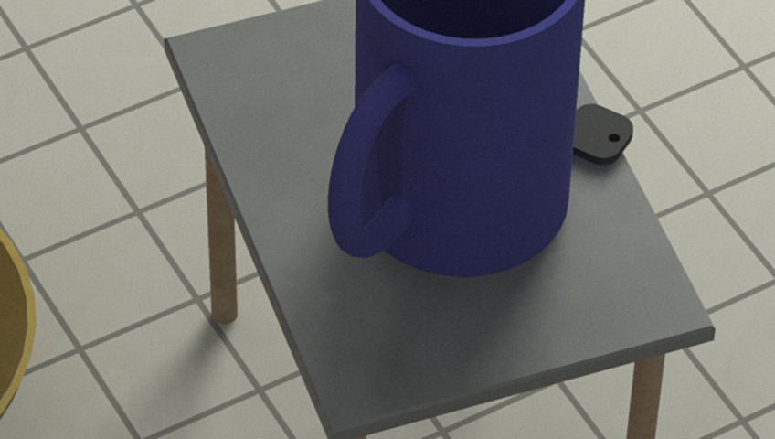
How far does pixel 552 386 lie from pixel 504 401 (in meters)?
0.019

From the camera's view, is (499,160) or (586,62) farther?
(586,62)

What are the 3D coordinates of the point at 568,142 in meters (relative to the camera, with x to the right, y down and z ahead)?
(0.058, -0.025, 1.094)

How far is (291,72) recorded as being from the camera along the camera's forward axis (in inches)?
45.99

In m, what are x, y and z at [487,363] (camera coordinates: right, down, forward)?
(0.032, 0.046, 1.088)

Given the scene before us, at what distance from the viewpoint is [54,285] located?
1281mm

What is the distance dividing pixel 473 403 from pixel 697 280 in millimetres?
224

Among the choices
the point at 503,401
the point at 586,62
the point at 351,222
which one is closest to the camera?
the point at 351,222

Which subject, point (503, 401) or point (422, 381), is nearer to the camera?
point (422, 381)

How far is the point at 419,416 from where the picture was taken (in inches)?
42.51

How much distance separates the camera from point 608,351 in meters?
1.092

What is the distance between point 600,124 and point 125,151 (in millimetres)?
246

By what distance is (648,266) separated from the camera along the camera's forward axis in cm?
111.5

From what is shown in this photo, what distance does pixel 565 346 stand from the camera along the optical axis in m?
1.093

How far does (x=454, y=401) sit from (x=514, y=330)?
0.034 m

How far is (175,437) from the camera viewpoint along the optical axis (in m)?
1.236

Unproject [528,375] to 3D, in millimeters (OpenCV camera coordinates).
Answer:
(45, 49, 1085)

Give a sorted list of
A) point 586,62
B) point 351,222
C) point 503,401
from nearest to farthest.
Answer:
1. point 351,222
2. point 503,401
3. point 586,62

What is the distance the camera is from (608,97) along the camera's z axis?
4.417 feet

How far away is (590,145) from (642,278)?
0.056 meters

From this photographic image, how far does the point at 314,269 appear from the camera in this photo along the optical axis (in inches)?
43.78

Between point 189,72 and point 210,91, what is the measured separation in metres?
0.011
